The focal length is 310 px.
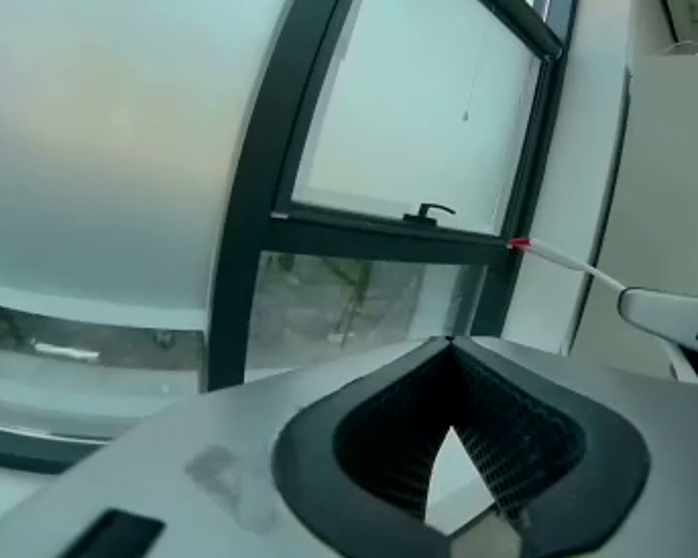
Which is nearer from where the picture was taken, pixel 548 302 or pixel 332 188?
pixel 332 188

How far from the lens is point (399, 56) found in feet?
2.181

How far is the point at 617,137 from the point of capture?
26.57 inches

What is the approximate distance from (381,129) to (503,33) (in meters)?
0.628

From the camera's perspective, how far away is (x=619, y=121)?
653 mm

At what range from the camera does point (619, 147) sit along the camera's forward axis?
68.8 cm

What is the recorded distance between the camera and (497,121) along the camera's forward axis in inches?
34.82

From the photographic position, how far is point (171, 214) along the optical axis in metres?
0.571

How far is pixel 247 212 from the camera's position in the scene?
58.6 centimetres

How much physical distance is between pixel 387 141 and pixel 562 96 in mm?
753

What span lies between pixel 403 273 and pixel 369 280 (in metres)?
0.123

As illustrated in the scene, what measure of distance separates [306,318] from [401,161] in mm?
493

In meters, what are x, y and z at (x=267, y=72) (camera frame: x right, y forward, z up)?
(-0.169, 0.487, 0.355)

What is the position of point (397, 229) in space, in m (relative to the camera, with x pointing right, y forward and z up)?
(0.126, 0.805, 0.129)

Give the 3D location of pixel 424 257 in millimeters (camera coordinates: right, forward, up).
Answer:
(215, 883, 57)

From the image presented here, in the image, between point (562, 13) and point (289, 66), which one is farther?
point (562, 13)

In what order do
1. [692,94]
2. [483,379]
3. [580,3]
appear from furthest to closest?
[580,3] > [692,94] > [483,379]

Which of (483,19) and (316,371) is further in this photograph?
(483,19)

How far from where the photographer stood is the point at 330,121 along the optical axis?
2.223ft

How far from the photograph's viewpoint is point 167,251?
1.949ft

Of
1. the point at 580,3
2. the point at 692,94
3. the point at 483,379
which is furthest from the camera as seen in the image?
the point at 580,3

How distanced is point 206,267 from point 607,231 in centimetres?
110.1

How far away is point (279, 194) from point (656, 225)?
103.2 cm
